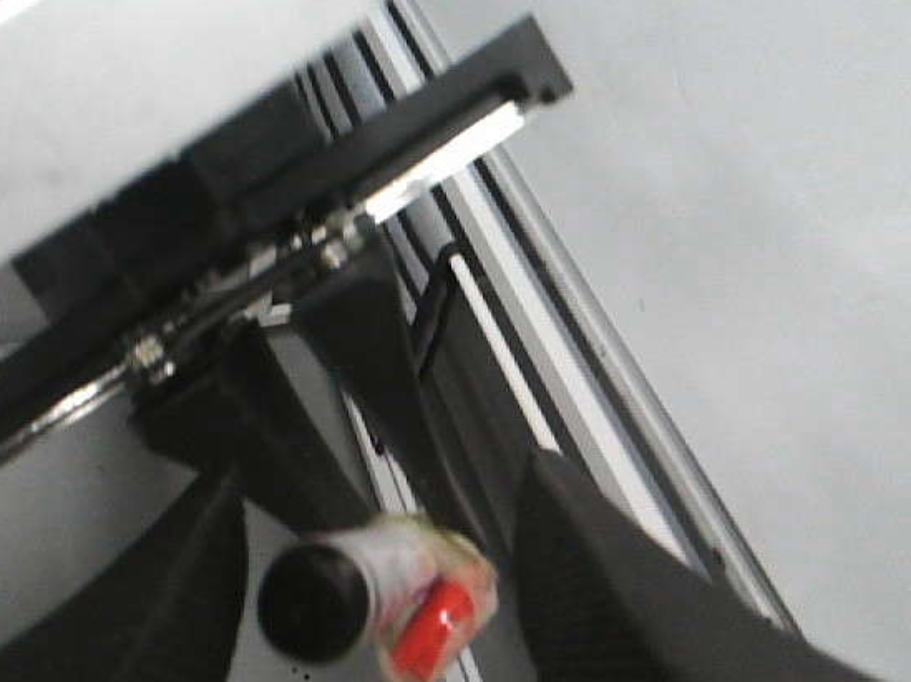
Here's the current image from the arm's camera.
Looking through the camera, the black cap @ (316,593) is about 11 cm away.
